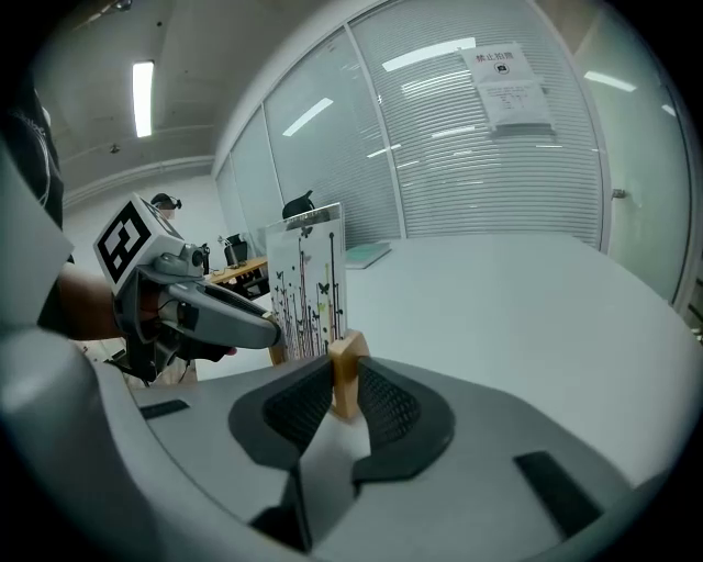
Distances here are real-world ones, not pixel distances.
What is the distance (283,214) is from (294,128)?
2.596 feet

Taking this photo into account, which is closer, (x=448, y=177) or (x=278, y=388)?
(x=278, y=388)

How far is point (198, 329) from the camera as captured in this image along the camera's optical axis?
10.4cm

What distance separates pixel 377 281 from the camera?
1.439ft

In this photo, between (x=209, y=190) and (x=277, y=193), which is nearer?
(x=277, y=193)

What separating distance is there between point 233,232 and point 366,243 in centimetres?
297.2

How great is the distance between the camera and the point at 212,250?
281.3 centimetres

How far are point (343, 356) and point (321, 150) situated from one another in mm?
1408

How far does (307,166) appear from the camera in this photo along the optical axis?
47.27 inches

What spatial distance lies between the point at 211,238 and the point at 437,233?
3876 millimetres

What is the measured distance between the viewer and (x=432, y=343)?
20.5 cm

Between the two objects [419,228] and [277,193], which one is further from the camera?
[277,193]

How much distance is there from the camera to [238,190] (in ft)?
6.818

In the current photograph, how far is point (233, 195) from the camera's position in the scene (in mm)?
2274

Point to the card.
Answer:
(304, 279)

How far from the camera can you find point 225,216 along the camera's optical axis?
281.9 centimetres

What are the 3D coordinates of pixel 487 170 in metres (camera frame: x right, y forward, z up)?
(0.643, 0.564, 0.500)

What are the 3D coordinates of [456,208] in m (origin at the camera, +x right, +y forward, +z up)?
(0.541, 0.723, 0.352)
